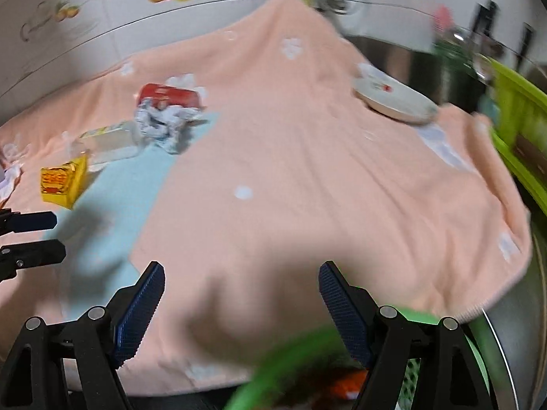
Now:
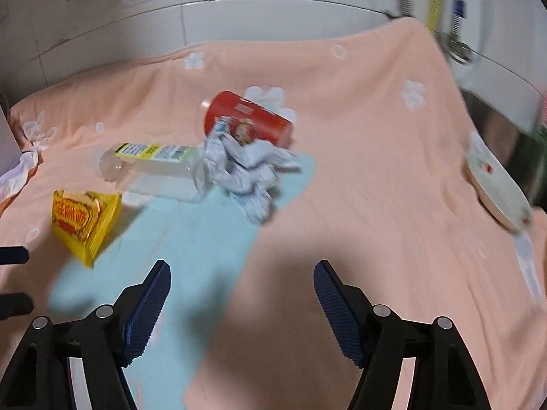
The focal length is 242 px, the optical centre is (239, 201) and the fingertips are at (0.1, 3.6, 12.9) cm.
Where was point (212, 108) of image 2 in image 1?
[141, 96]
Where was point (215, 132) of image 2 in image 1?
[141, 106]
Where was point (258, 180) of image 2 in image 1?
[170, 125]
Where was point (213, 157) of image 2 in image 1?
[141, 119]
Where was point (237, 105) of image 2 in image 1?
[157, 90]
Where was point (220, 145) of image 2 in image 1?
[145, 112]
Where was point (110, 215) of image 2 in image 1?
[81, 171]
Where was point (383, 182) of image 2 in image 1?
[272, 113]
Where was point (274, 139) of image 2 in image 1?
[184, 104]
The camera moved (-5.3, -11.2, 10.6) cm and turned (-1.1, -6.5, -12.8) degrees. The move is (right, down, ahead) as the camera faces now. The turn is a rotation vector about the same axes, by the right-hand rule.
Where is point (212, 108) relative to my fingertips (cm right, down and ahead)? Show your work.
Match in image 1: (141, 96)
Lens distortion: too large to triangulate
Depth by eye: about 29.9 cm
Right of the camera: about -3.5 cm
Down from the camera: about -12.1 cm
Offset = (right, down, depth) - fingertips = (-3.5, -12.1, 29.9) - (0.1, 3.6, 12.9) = (-3.6, -15.7, 17.0) cm
Would closing now pinch that exact spot? no
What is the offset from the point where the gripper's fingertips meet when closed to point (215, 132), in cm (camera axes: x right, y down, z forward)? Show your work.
Match in image 1: (141, 106)
Lens distortion: too large to triangulate
Depth by eye: about 24.1 cm
Right of the camera: about -2.4 cm
Down from the camera: about -7.2 cm
Offset = (right, down, depth) - fingertips = (-2.4, -7.2, 24.1) - (0.1, 3.6, 12.9) = (-2.5, -10.8, 11.2) cm
Would closing now pinch that exact spot? no
